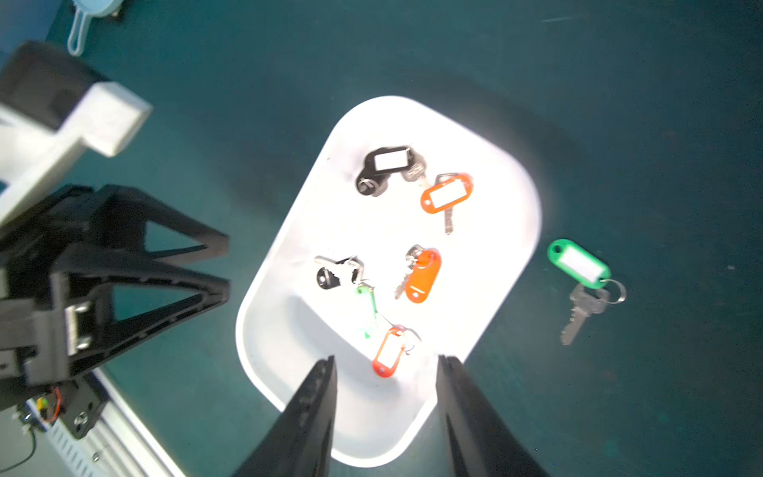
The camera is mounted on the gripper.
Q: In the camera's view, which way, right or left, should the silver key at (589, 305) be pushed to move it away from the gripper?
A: right
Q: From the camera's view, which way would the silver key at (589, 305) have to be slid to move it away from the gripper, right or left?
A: right
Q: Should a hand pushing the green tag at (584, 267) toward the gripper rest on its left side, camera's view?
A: no
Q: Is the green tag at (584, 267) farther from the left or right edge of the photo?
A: left
